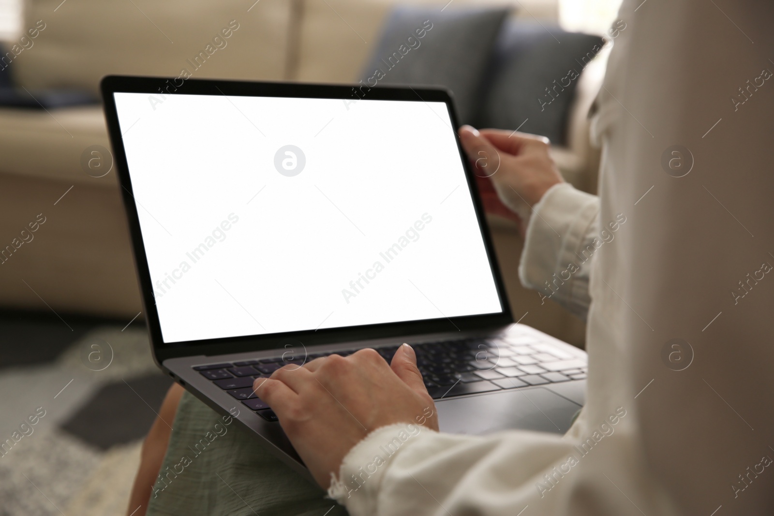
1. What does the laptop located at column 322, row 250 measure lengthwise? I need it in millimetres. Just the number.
361
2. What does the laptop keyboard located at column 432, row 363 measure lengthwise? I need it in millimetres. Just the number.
252
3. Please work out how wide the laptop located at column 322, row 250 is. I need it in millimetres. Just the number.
249
